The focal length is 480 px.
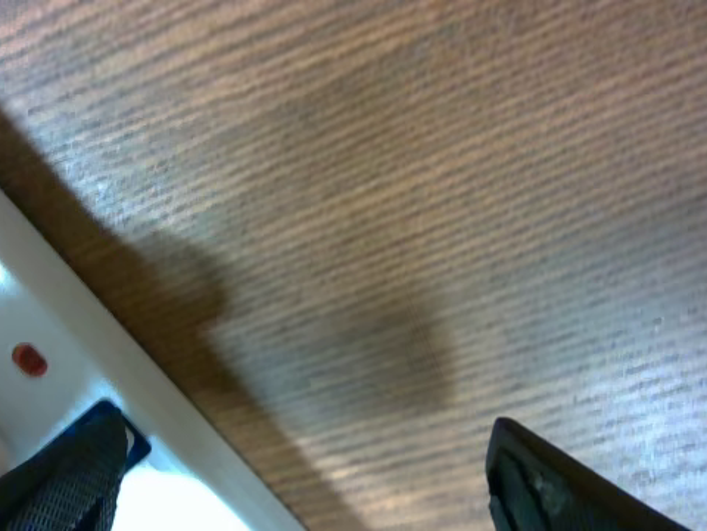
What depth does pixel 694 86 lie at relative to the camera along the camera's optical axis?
0.10 meters

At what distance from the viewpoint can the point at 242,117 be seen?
9.7cm

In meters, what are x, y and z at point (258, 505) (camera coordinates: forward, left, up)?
(0.109, 0.022, -0.056)

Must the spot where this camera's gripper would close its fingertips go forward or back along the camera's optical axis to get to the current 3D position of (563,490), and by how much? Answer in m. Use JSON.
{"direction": "back", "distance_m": 0.023}

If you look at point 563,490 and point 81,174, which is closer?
point 563,490

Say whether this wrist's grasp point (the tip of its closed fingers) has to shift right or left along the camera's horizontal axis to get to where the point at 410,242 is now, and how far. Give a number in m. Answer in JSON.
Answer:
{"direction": "right", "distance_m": 0.021}

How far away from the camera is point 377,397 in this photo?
0.366 ft

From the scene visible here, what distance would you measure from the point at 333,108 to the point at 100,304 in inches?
2.73

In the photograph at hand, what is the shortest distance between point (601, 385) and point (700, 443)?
0.03 meters

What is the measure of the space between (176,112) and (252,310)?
4.6 centimetres

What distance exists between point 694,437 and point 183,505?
4.41 inches

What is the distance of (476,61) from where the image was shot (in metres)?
0.09

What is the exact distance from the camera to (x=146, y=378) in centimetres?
10.2

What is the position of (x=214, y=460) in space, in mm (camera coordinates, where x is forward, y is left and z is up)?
(105, 31, -44)

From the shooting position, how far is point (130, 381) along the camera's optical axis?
0.10 meters

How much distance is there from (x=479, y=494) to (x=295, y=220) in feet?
0.26

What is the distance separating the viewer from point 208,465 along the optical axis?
0.334ft

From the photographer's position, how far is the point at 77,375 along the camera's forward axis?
0.09 m

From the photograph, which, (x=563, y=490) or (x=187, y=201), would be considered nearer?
(x=563, y=490)

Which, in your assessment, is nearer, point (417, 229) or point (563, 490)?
point (563, 490)

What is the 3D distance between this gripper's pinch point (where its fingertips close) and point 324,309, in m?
0.03

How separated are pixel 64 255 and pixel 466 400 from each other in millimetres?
99

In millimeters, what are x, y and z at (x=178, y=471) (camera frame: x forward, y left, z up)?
(96, 36, -43)

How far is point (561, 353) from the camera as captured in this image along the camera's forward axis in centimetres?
10.8

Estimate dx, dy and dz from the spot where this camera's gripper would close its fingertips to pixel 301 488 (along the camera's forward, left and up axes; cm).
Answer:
(2.4, 0.4, -2.1)
